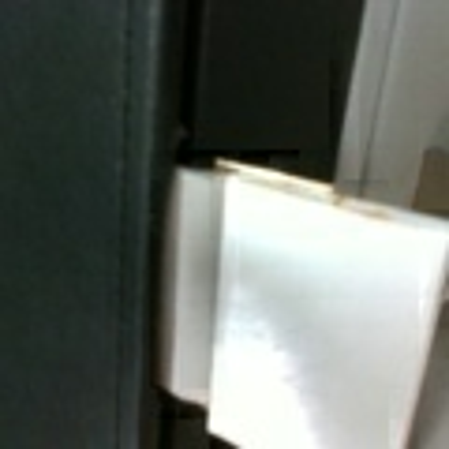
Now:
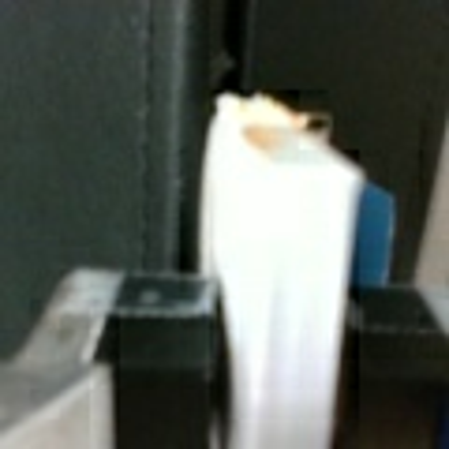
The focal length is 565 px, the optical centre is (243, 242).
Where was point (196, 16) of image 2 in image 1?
[160, 103]
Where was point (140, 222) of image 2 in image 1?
[116, 243]
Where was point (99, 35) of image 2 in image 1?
[78, 103]
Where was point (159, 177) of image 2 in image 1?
[132, 212]
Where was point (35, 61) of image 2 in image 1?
[12, 110]
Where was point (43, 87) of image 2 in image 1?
[20, 132]
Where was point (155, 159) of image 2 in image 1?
[129, 199]
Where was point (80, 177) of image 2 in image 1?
[58, 206]
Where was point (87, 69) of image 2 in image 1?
[67, 126]
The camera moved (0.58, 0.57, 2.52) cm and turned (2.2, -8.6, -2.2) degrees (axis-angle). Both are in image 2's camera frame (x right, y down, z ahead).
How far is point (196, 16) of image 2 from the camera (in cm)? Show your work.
Same point in image 1: (160, 103)
Lens distortion: small
With the camera's turn undone = (160, 103) rotated by (-2.2, 8.6, 2.2) degrees = (251, 126)
Shift in y = 126 - 16 = 110 px
Pixels from centre = 126 - 242 = -116 px
Depth = (focal length × move down - pixels from centre × move ahead) / shift = (565 × 0.57 - (-116) × 2.52) / 110 = (322.05 - (-292.32)) / 110 = 614.37 / 110 = 5.6 cm
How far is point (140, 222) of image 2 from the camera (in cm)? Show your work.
Same point in image 1: (116, 243)
Lens distortion: small
With the camera's turn undone = (116, 243) rotated by (-2.2, 8.6, 2.2) degrees = (202, 261)
Shift in x = 202 - 140 = 62 px
Pixels from centre = 202 - 243 = -41 px
Depth = (focal length × move right - pixels from centre × move ahead) / shift = (565 × 0.58 - (-41) × 2.52) / 62 = (327.7 - (-103.32)) / 62 = 431.02 / 62 = 7.0 cm
